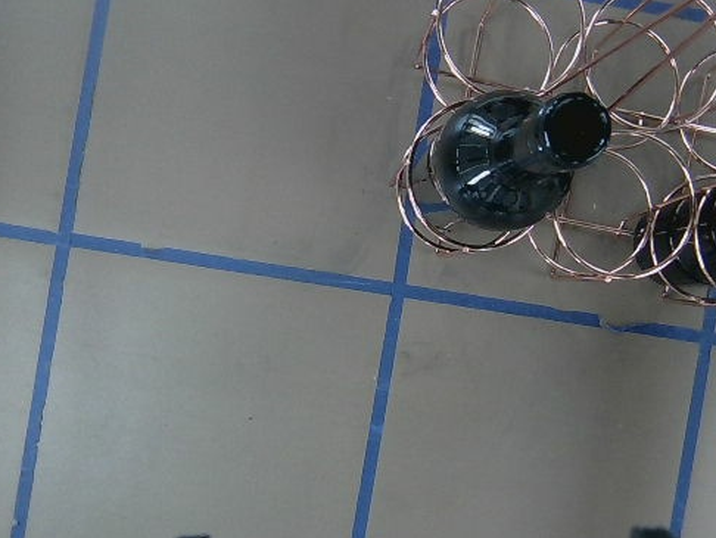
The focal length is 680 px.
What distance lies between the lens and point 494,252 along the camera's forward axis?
508 millimetres

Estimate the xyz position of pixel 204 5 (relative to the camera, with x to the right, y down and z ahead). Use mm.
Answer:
(-112, -192, 503)

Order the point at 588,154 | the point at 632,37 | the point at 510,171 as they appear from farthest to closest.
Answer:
the point at 632,37, the point at 510,171, the point at 588,154

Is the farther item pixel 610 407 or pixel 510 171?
pixel 610 407

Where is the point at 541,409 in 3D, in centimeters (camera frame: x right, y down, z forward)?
(13.8, 10.5, 50.7)

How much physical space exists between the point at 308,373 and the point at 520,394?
16.0 cm

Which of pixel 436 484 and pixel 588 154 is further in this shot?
pixel 436 484

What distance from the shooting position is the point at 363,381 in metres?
0.503

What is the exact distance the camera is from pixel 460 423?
1.655 ft

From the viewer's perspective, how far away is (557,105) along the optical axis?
250mm

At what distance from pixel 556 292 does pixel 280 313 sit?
20.7cm

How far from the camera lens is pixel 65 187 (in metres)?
0.498

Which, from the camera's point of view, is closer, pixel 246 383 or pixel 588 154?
pixel 588 154

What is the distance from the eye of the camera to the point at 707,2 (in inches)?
20.44

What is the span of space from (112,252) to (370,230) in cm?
18.8

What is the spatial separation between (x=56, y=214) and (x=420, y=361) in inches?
11.24

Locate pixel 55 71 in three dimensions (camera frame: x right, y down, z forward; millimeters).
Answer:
(-218, -142, 499)

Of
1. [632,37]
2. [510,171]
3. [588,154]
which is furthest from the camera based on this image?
[632,37]

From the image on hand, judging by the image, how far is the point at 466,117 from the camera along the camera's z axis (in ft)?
1.127

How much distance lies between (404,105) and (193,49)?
0.158 metres

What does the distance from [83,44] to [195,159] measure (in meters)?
0.114

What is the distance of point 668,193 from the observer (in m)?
0.512

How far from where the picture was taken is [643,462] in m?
0.509
